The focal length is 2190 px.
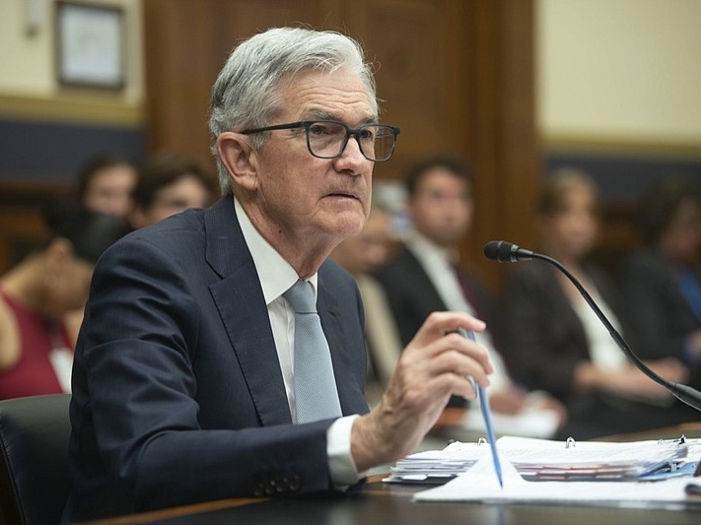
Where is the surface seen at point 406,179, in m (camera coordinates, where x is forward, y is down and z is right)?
(9.35, -0.35, 0.24)

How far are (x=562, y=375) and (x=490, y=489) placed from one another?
626 centimetres

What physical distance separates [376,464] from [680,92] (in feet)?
32.6

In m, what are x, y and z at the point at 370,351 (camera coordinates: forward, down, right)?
(7.98, 0.32, 0.07)

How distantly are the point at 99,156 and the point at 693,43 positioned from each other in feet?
18.2

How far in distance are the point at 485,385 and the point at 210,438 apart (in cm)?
41

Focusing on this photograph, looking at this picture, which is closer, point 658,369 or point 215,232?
point 215,232

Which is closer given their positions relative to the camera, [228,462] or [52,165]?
[228,462]

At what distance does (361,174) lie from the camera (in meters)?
3.59

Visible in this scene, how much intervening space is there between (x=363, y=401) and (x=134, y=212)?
320cm

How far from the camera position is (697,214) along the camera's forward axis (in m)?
10.7

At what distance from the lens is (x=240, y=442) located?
278cm

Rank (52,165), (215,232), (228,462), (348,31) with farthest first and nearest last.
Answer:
(348,31) → (52,165) → (215,232) → (228,462)

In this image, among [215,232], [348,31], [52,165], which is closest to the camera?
[215,232]

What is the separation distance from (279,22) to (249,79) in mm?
6154

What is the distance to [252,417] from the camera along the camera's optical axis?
3.23m

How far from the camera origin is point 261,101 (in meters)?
3.57

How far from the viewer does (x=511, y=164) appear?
11.2 m

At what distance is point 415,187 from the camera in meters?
9.25

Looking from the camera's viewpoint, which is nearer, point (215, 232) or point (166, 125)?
point (215, 232)

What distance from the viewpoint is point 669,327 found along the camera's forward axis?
407 inches

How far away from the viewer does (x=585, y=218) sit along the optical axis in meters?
9.63

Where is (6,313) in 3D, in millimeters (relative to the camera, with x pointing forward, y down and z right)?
(6355, 149, -999)
